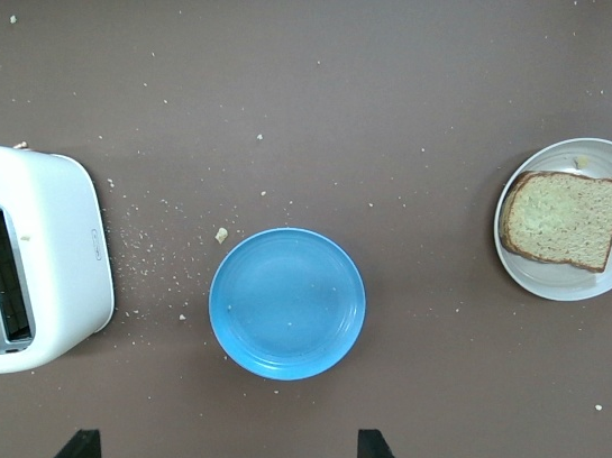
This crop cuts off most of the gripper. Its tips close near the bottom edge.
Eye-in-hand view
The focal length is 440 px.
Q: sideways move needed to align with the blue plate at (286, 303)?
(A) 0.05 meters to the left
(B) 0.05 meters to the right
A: (B)
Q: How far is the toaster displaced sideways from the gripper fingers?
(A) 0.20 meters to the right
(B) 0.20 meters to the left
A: (B)
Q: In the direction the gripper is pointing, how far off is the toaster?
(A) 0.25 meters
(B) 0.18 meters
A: (A)
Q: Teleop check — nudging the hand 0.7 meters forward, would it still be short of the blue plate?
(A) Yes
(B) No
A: (B)
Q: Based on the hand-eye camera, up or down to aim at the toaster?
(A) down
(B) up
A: (B)
